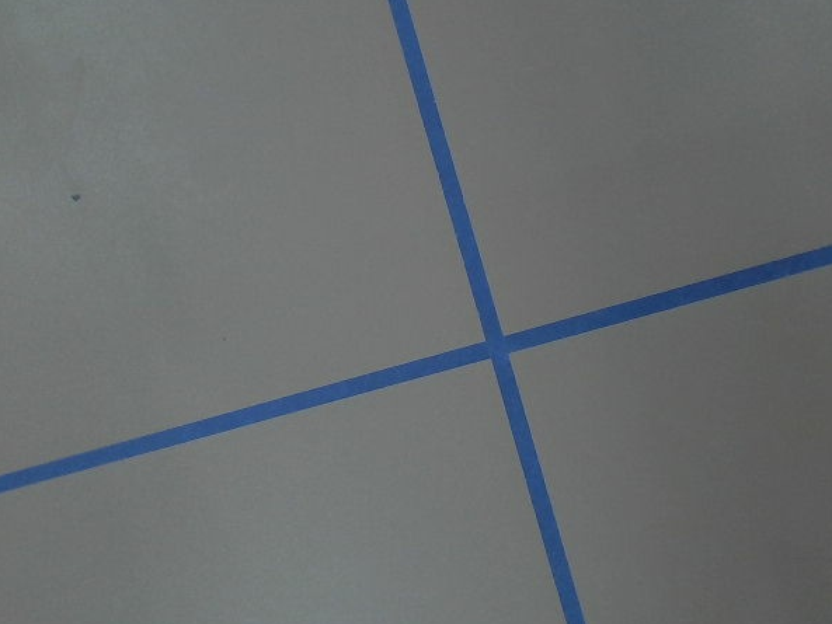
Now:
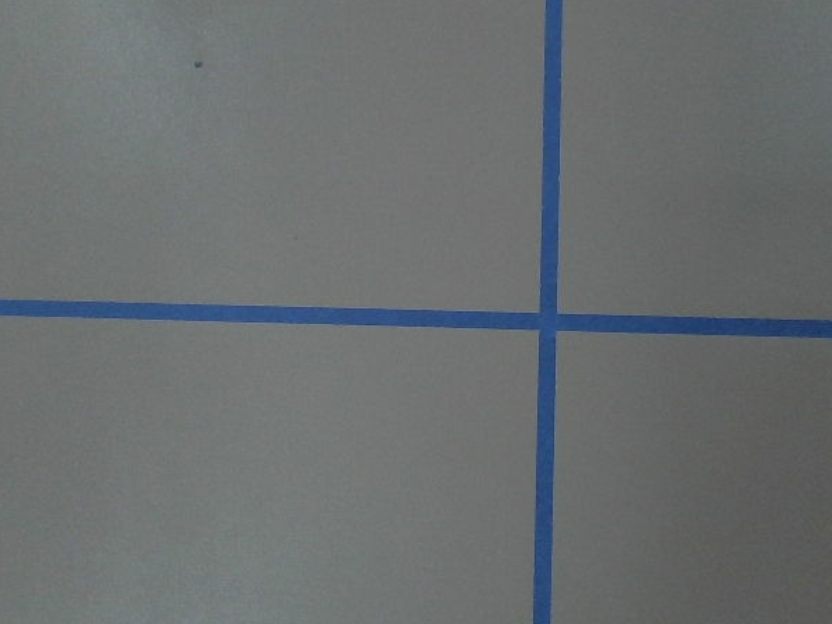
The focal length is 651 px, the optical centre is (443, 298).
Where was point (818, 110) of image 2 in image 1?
[701, 52]
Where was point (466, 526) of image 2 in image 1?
[479, 573]
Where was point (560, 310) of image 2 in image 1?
[505, 332]
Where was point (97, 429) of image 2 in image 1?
[93, 585]
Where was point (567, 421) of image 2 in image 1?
[546, 440]
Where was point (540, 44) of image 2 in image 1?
[404, 72]
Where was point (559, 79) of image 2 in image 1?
[433, 102]
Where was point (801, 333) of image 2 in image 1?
[752, 281]
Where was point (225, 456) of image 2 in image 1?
[223, 575]
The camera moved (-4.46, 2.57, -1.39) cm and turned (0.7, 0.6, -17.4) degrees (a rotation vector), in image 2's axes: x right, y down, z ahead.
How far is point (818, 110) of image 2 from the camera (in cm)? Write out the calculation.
Same point in image 1: (701, 52)
Lens distortion: small
Without the rotation = (701, 52) rotated by (-0.7, -0.6, 17.4) degrees = (752, 148)
Disparity in x = 752 - 818 = -66 px
Pixels from centre = 752 - 443 = 309 px
Depth = (focal length * move right - pixels from centre * move ahead) / disparity = (651 * (-4.46) - 309 * (-1.39)) / (-66) = (-2903.46 - (-429.51)) / (-66) = -2473.95 / (-66) = 37.5 cm
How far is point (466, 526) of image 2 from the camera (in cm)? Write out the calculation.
Same point in image 1: (479, 573)
Lens distortion: small
Without the rotation = (479, 573) rotated by (-0.7, -0.6, 17.4) degrees = (387, 579)
Disparity in x = 387 - 466 = -79 px
Pixels from centre = 387 - 443 = -56 px
Depth = (focal length * move right - pixels from centre * move ahead) / disparity = (651 * (-4.46) - (-56) * (-1.39)) / (-79) = (-2903.46 - 77.84) / (-79) = -2981.3 / (-79) = 37.7 cm
